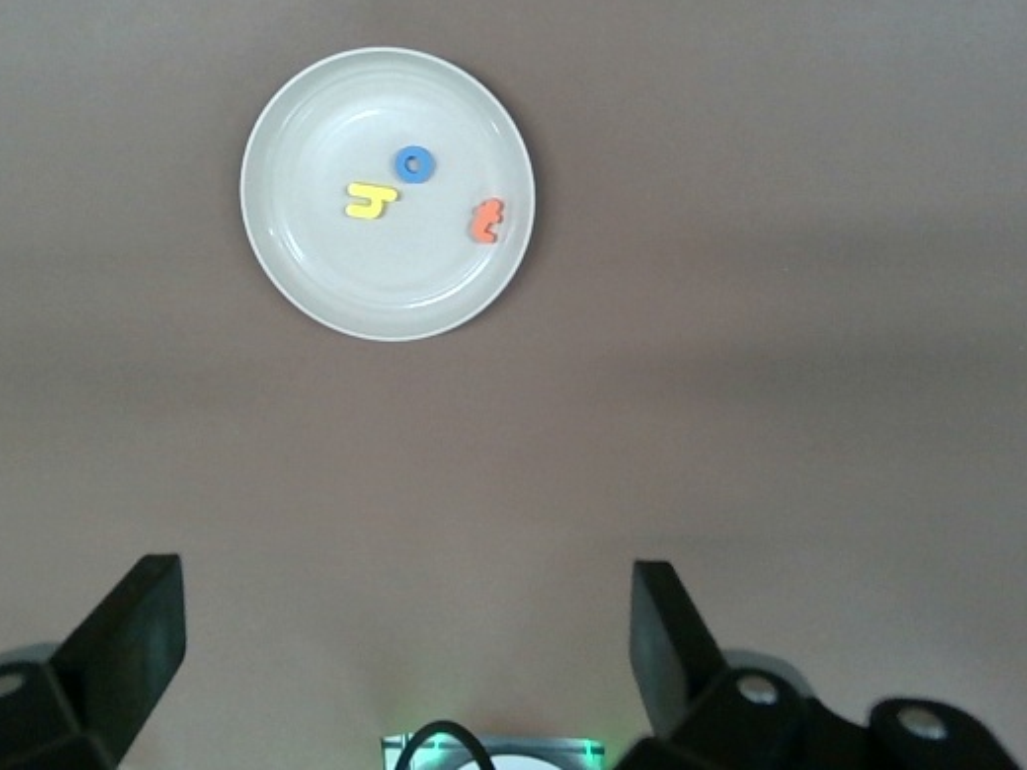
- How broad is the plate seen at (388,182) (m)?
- 0.199 metres
